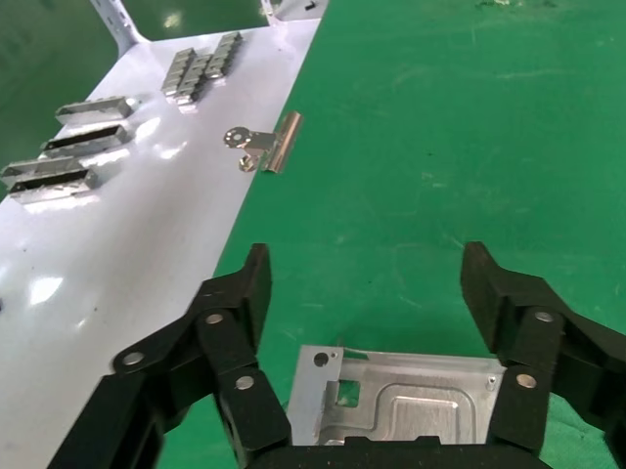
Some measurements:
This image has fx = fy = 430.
Input: Is the point at (81, 194) more than 300 mm from where the picture was taken?
Output: Yes.
Input: Is the point at (413, 165) more than 200 mm from where the picture was taken?
Output: Yes.
Input: Is the point at (458, 70) more than 600 mm from where the picture was taken?
Output: No.
